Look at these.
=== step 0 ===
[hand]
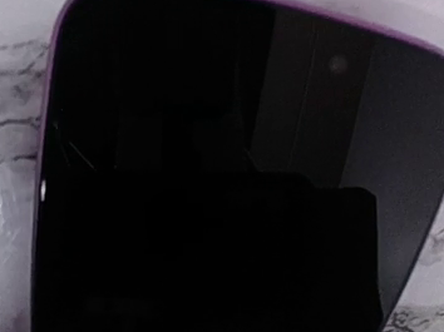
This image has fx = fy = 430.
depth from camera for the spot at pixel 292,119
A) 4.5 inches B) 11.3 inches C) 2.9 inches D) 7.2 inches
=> C)
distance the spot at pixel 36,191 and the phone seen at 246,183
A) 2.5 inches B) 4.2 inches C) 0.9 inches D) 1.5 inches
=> D)
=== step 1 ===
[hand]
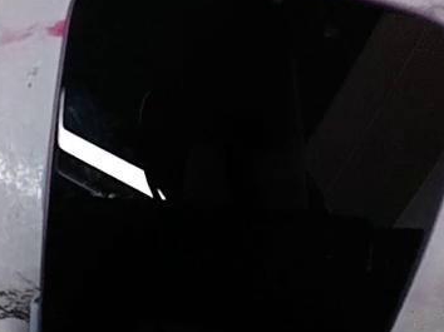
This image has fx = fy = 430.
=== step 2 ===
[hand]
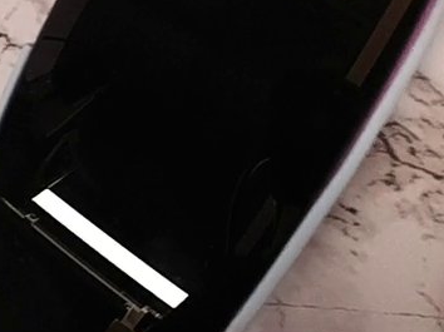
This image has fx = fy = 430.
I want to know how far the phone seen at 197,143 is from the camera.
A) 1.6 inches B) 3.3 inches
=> B)
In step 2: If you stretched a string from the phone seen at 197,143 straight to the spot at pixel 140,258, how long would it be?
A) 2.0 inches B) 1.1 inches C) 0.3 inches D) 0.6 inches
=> B)
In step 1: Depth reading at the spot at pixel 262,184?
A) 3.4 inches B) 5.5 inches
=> A)
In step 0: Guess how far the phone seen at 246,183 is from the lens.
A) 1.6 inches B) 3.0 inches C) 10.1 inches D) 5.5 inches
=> B)
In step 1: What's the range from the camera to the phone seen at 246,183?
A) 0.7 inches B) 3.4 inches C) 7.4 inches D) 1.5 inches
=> B)
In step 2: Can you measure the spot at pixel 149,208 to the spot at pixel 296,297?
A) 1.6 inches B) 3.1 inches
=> A)
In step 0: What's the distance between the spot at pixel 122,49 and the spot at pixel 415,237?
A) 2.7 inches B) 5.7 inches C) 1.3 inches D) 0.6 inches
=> A)
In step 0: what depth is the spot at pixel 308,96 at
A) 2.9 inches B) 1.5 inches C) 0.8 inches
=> A)
